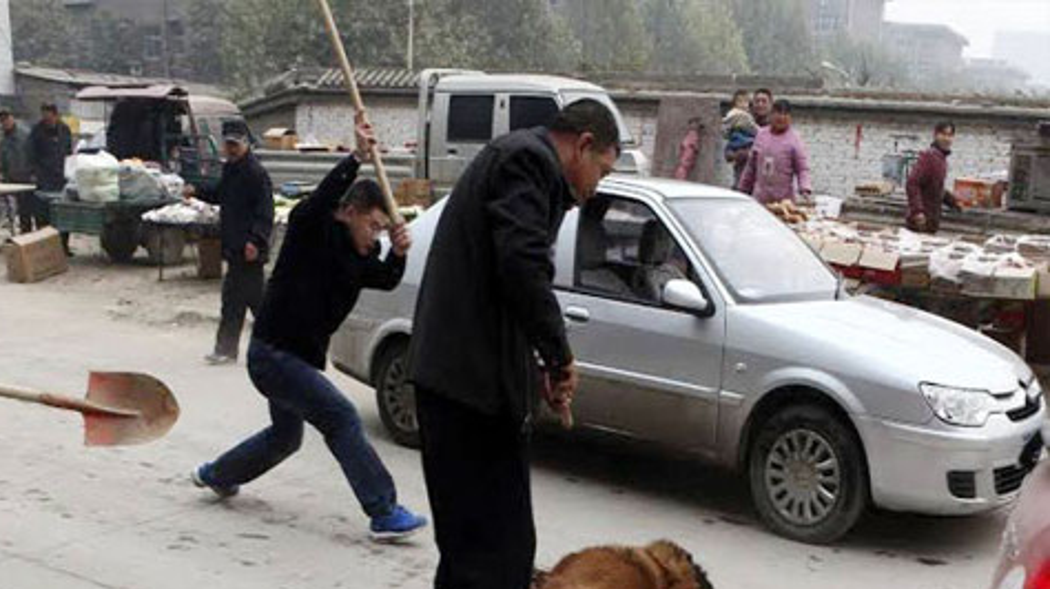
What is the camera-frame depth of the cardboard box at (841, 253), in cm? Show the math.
Edge pixels: (820, 251), (860, 255)
Actual size parallel to the image plane ≈ 30.3 cm
Size in pixels = √((860 − 820)² + (255 − 251)²) = 40 px
Focal length ≈ 1190 px
Distance from the camera = focal length × actual size ÷ size in pixels = 1190 × 30.3 ÷ 40 = 901.4 cm
